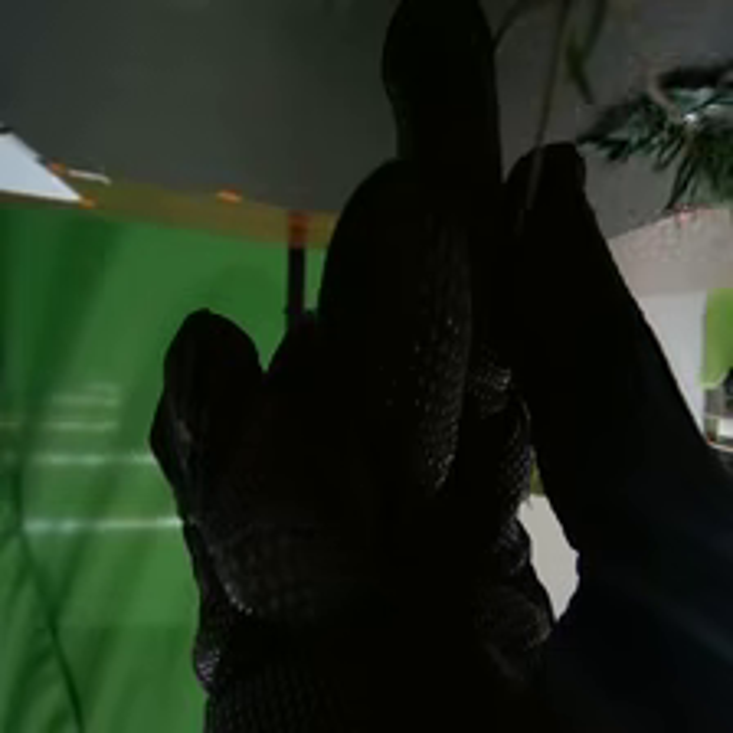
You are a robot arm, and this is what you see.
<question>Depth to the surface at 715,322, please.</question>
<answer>The depth of the surface at 715,322 is 181.8 centimetres.</answer>
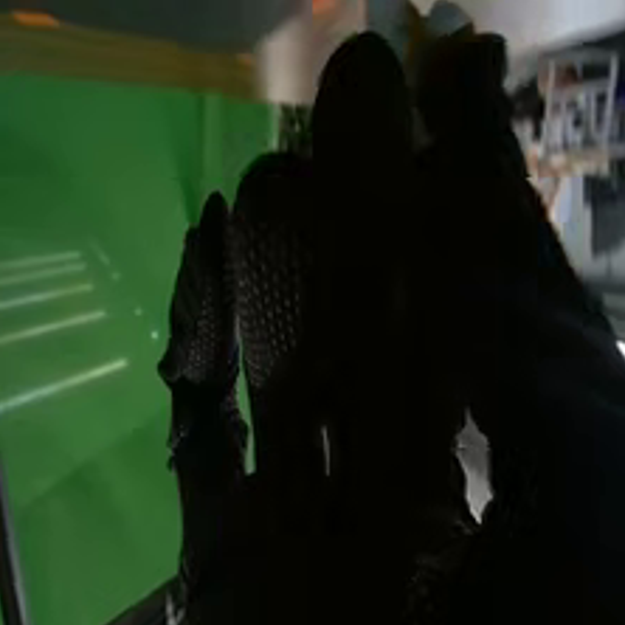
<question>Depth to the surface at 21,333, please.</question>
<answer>The depth of the surface at 21,333 is 99.0 centimetres.</answer>
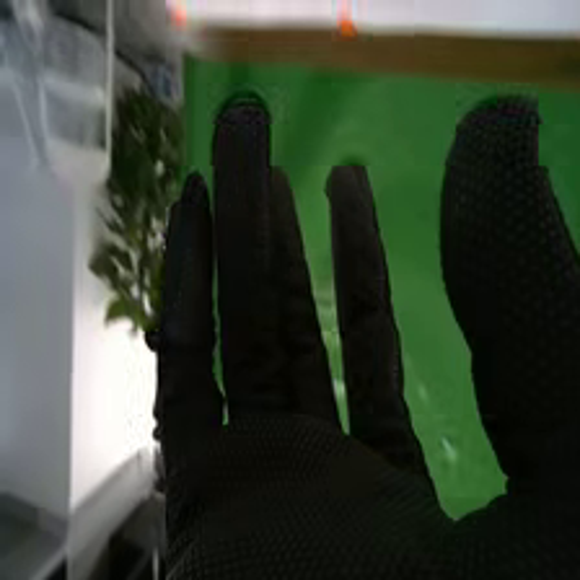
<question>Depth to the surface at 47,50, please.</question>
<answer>The depth of the surface at 47,50 is 207.9 centimetres.</answer>
